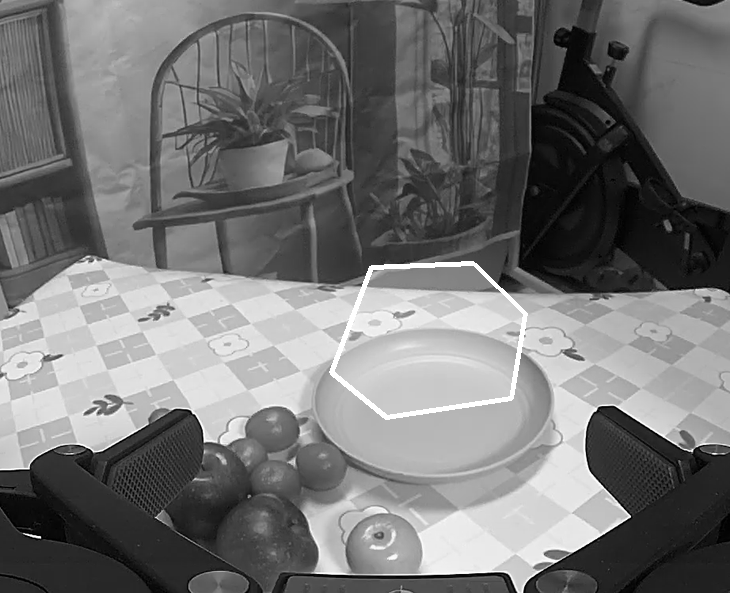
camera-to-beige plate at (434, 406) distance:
50 cm.
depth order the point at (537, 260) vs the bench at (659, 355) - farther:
The point at (537, 260).
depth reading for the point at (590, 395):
50 cm.
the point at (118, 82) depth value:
91 cm.
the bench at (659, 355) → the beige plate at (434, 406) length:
25 cm.
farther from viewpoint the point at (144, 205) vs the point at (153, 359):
The point at (144, 205).
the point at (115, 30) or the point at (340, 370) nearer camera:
The point at (340, 370).
